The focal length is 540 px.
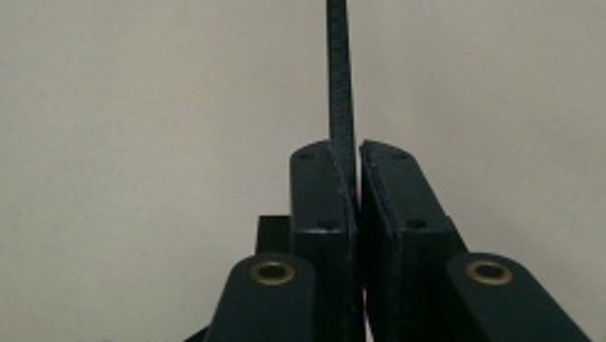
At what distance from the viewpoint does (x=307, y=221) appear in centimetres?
7.8

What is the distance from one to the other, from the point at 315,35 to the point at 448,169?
0.07 m

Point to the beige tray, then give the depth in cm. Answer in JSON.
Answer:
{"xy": [63, 68], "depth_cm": 19.3}

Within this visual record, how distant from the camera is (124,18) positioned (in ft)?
0.68

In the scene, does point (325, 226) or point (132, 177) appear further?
point (132, 177)

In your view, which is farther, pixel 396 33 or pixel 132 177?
pixel 396 33

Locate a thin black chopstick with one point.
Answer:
(335,6)

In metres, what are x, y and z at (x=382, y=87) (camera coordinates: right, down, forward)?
(0.028, -0.030, 0.192)

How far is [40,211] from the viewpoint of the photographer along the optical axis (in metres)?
0.17

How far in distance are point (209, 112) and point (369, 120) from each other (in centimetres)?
5.5

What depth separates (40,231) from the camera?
16.3cm

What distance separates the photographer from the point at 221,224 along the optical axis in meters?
0.17

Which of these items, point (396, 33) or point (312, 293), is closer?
point (312, 293)

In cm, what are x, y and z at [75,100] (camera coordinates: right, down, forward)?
(-7.9, -2.5, 18.6)

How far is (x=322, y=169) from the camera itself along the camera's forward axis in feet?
0.31

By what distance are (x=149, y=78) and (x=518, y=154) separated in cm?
13.0

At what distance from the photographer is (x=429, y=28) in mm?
207

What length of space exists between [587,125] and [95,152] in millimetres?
168

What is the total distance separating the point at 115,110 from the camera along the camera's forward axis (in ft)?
0.61
